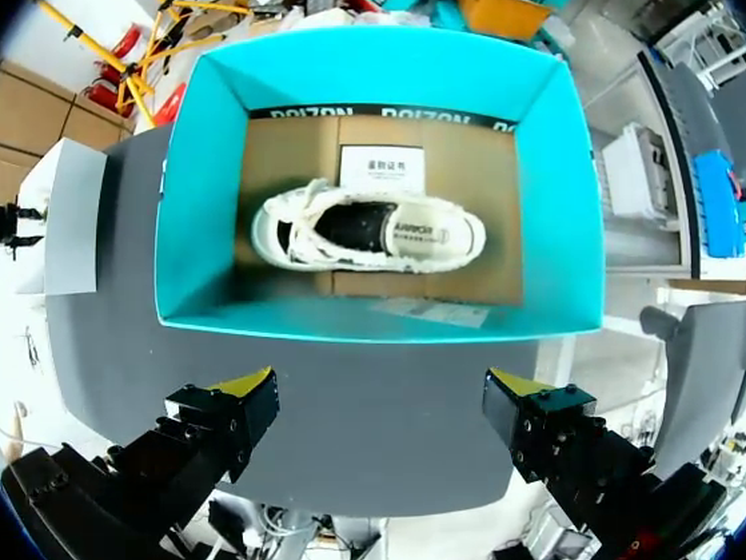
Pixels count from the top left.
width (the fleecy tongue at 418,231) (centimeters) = 5.7
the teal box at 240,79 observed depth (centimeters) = 24.6
